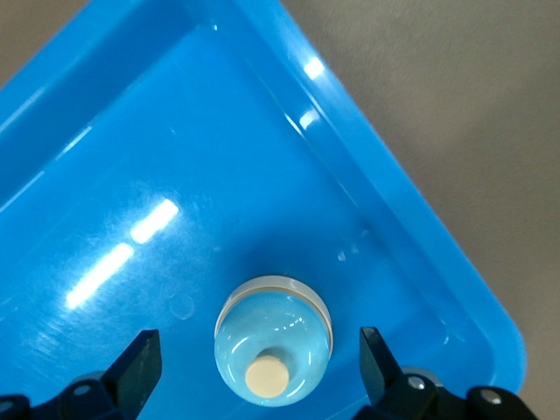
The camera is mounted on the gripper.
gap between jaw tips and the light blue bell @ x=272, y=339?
0.9 centimeters

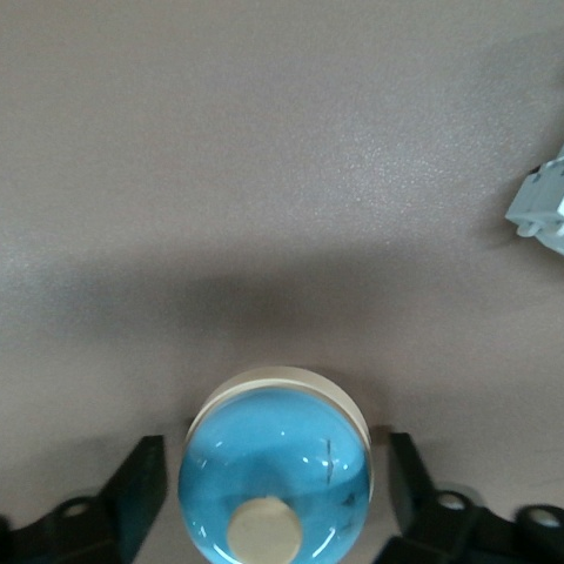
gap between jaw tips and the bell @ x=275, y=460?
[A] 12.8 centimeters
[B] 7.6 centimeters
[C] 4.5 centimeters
C

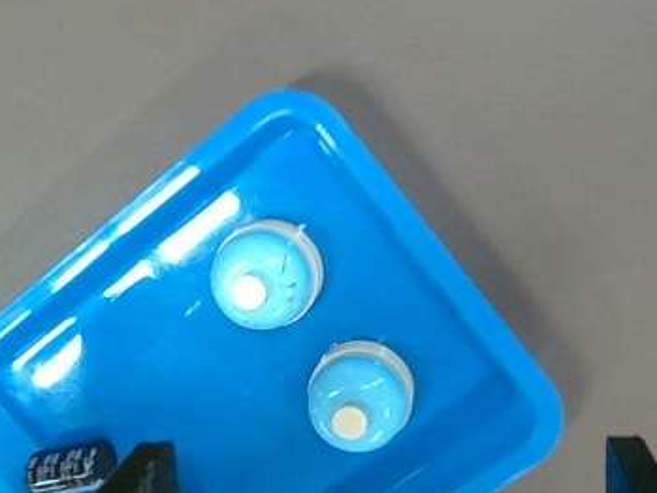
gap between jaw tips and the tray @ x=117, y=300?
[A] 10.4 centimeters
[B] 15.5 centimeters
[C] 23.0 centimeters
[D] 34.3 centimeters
D

